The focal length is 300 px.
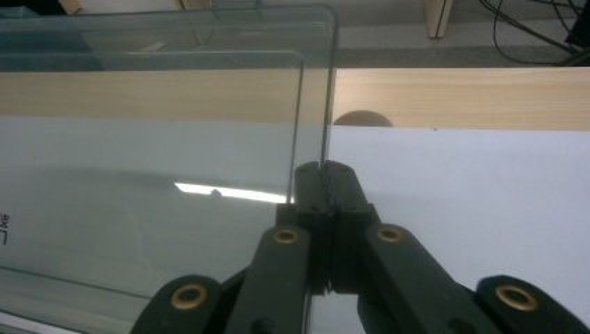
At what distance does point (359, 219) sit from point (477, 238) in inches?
4.63

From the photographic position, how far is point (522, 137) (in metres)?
0.193

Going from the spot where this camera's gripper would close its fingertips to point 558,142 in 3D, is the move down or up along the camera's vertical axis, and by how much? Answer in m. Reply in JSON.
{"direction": "up", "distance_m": 0.022}

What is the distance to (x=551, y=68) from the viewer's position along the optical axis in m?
0.257

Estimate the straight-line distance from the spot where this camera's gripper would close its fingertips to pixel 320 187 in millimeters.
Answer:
21

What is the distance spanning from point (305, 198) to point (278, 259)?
0.024 meters

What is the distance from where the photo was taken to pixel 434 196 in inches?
6.97

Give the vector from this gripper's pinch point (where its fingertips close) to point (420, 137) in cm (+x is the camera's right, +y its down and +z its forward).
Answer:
(7.6, -2.7, 9.2)

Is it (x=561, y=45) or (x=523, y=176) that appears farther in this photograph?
(x=561, y=45)

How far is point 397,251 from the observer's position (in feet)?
0.212

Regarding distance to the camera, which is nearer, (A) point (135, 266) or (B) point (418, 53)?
(A) point (135, 266)

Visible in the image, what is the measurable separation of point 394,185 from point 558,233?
0.084 m

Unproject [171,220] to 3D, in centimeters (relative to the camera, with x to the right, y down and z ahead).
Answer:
(-7.4, 3.2, 18.1)

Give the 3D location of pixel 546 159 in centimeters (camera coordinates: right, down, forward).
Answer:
(15.1, -0.5, 18.1)

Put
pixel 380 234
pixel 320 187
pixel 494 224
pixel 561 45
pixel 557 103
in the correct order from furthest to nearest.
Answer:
1. pixel 561 45
2. pixel 557 103
3. pixel 494 224
4. pixel 320 187
5. pixel 380 234

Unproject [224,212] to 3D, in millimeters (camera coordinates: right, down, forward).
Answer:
(-41, 26, 177)

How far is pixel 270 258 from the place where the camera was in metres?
0.064

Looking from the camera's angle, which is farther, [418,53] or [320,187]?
[418,53]

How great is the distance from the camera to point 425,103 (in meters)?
0.254

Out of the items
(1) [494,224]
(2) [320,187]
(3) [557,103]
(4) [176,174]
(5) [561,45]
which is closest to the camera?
(2) [320,187]

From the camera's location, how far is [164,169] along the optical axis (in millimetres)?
207

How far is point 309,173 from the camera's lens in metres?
0.100

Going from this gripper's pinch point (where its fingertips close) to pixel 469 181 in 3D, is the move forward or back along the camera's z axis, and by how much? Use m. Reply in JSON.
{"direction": "forward", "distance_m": 0.067}

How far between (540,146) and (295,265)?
0.655ft

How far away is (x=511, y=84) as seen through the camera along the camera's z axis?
253 millimetres

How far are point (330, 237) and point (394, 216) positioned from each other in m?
0.105

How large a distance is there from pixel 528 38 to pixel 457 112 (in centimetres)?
149.8
